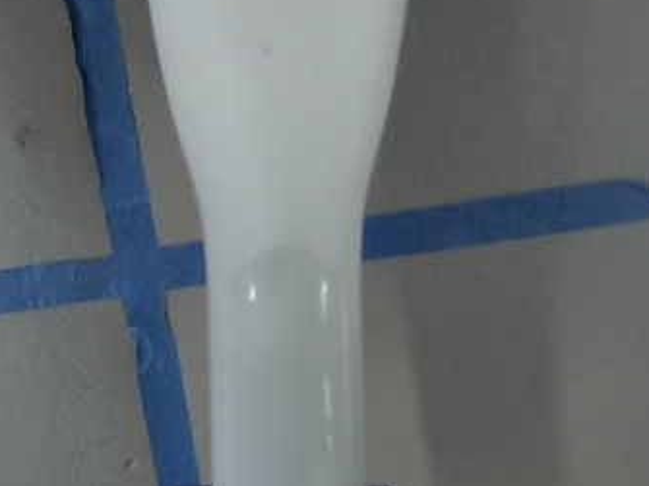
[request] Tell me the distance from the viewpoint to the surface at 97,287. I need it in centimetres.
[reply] 19.0 centimetres
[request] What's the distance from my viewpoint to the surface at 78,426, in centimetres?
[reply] 19.9 centimetres
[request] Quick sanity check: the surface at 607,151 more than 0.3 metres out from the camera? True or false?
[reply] false
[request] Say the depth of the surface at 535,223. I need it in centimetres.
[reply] 19.6 centimetres
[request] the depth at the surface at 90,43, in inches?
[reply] 6.9 inches
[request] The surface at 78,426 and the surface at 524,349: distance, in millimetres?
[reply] 100 millimetres
